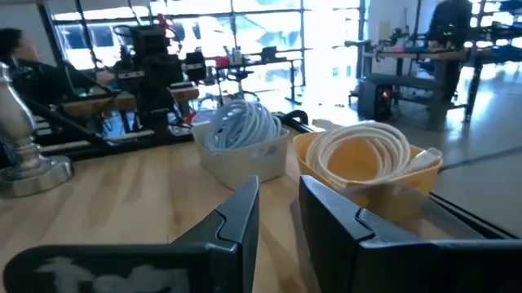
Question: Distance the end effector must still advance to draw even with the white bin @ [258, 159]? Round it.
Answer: About 35 cm, forward only.

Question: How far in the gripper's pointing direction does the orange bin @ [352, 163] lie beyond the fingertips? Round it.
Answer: Approximately 36 cm.

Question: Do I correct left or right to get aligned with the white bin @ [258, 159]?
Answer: Easy: left.

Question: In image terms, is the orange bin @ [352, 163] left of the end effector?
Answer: No

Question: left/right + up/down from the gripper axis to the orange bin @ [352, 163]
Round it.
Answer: You'd move 16 cm to the right and 15 cm down.

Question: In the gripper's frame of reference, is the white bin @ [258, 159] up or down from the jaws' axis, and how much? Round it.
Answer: The TCP, moving up or down in the gripper's frame to center on the white bin @ [258, 159], needs to go 14 cm down.

